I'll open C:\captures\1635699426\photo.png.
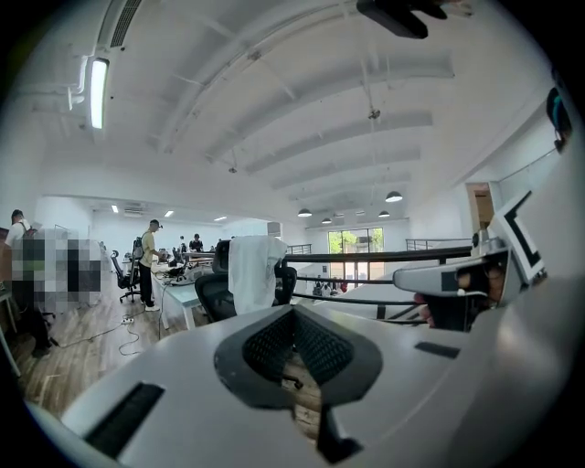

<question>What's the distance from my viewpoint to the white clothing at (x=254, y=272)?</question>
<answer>49 cm</answer>
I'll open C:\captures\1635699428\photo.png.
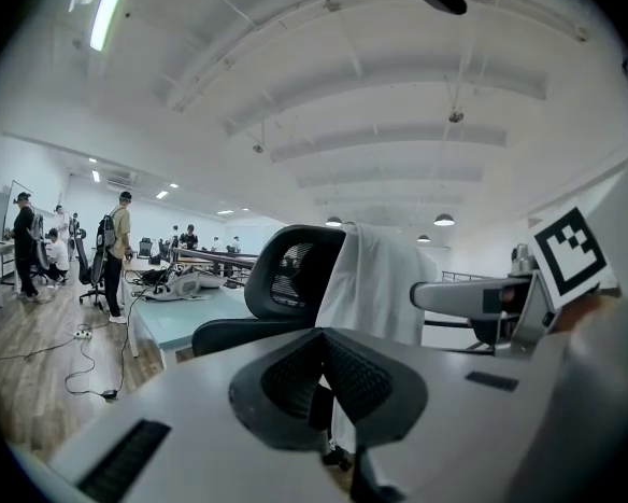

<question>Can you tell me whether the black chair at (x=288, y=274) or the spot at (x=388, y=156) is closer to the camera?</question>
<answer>the black chair at (x=288, y=274)</answer>
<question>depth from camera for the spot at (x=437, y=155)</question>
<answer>276 cm</answer>
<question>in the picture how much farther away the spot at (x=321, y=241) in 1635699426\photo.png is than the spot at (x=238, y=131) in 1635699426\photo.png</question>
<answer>497 cm</answer>
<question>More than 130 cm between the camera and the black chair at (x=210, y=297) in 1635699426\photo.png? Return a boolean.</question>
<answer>false</answer>
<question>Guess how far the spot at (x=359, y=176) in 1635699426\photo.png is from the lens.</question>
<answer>452 cm</answer>
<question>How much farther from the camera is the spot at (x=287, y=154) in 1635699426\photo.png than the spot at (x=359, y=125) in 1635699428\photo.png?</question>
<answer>96 cm</answer>
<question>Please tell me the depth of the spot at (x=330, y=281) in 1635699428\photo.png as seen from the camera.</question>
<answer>21 cm</answer>
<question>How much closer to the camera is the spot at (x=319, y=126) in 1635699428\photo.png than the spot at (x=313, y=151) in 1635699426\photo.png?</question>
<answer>71 cm</answer>
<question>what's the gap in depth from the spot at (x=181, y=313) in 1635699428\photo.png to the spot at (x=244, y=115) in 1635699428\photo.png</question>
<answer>171 cm</answer>
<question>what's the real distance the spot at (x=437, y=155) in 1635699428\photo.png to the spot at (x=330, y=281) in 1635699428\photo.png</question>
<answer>433 cm</answer>
